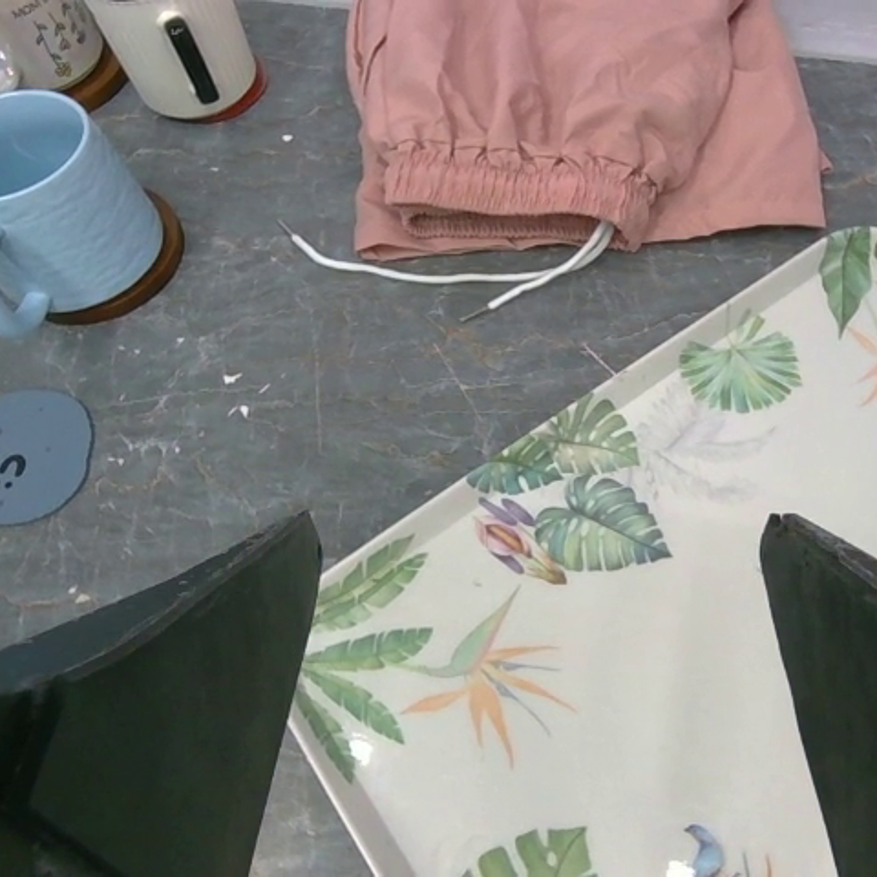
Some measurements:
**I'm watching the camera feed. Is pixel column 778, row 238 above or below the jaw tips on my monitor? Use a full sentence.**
Pixel column 778, row 238 appears above the jaw tips in the frame.

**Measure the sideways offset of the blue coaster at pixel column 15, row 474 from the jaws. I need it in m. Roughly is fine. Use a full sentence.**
To line the gripper up with the blue coaster at pixel column 15, row 474, it needs to move 0.29m left.

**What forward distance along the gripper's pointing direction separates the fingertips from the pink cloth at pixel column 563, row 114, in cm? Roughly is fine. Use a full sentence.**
Measured along the approach axis, the fingertips are short of the pink cloth at pixel column 563, row 114 by 37cm.

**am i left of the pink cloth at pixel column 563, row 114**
yes

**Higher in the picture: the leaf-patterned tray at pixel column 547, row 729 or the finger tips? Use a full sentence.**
In the picture, the finger tips appear higher than the leaf-patterned tray at pixel column 547, row 729.

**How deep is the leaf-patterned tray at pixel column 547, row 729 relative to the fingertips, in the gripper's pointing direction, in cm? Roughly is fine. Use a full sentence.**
Only counting the approach direction, the leaf-patterned tray at pixel column 547, row 729 is forward of the fingertip plane by 5cm.

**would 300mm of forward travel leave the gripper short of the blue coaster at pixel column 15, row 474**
no

